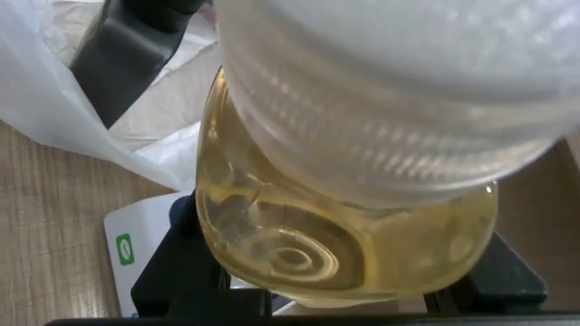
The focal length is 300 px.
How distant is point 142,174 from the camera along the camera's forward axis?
19.2cm

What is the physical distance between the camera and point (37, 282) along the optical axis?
161 millimetres

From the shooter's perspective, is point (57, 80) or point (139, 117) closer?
point (57, 80)

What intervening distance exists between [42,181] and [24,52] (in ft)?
0.271

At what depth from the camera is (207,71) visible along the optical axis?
0.296 meters

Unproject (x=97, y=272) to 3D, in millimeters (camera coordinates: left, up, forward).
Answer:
(118, -68, 182)

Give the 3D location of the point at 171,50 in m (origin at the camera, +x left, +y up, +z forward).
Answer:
(0.059, 0.056, 0.149)

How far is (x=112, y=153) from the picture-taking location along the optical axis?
0.569ft

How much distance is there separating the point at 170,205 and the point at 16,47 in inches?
3.87

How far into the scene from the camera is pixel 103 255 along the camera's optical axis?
0.612 feet

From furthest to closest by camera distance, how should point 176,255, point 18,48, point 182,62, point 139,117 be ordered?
point 182,62 > point 139,117 > point 18,48 > point 176,255

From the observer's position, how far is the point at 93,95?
0.533ft

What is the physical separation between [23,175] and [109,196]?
46 mm

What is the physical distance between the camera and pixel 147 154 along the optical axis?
206 mm

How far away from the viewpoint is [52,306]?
163 millimetres

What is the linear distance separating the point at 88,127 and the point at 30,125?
4.0cm

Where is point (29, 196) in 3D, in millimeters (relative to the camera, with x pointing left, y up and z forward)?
(149, -20, 169)

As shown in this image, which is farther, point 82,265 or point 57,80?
point 82,265

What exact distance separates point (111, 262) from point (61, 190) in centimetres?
5.4

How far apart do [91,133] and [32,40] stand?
1.97 inches

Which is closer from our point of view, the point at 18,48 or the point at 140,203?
the point at 18,48

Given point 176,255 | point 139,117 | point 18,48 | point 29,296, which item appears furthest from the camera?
point 139,117

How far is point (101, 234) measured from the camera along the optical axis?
190 mm
